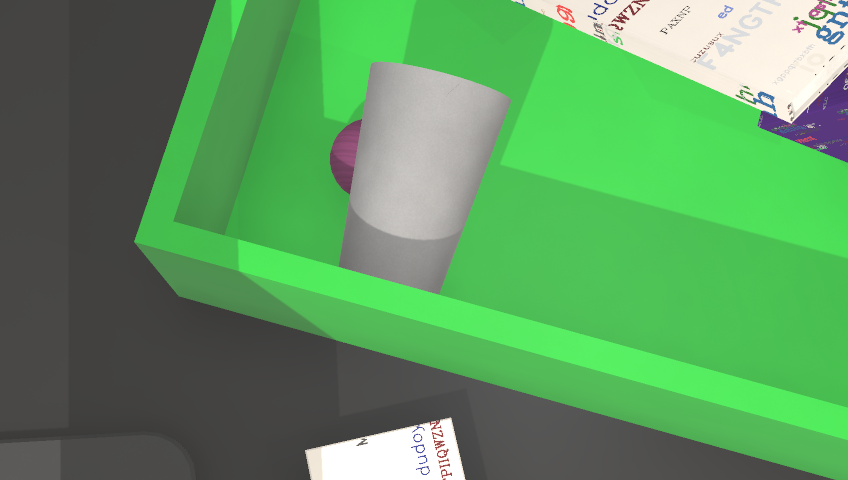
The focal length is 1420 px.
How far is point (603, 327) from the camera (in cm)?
73.6
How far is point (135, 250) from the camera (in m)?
0.748
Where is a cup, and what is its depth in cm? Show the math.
Pixel: (417, 172)
Endpoints: (355, 160), (476, 193)
Span in the image = √((476 − 355)² + (193 − 160)²) = 125 px
Physical span ≈ 6.0 cm
Distance from the camera = focal length × physical span / span in the image = 1420 × 6.0 / 125 = 68.2 cm
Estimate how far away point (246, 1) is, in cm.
65.2
